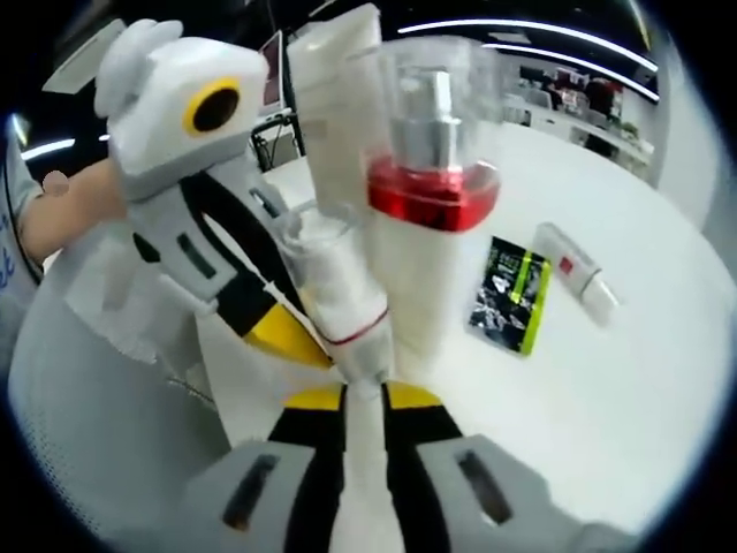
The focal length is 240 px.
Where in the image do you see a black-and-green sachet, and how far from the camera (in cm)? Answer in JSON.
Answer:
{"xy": [507, 294], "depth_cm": 17.7}

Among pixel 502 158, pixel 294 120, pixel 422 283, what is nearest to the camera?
pixel 422 283

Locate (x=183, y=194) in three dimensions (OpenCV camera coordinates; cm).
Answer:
(-9.1, -4.0, 9.0)

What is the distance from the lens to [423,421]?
0.07m

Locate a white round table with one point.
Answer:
(645, 380)

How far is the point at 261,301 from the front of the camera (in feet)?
0.34

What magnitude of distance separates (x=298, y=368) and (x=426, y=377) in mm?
90

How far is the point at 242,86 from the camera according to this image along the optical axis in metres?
0.07

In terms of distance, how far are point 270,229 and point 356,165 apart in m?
0.06

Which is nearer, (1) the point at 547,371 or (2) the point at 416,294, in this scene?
(2) the point at 416,294

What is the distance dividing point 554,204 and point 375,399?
13.85 inches

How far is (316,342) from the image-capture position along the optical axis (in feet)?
0.38

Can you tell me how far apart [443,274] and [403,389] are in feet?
0.19

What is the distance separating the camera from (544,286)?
0.575 ft

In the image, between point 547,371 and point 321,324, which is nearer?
point 321,324

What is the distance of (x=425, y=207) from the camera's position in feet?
0.20

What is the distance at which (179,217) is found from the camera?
86 millimetres

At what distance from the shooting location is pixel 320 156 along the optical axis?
0.309 ft

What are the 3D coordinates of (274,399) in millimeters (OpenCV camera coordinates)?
(-65, 88, 146)
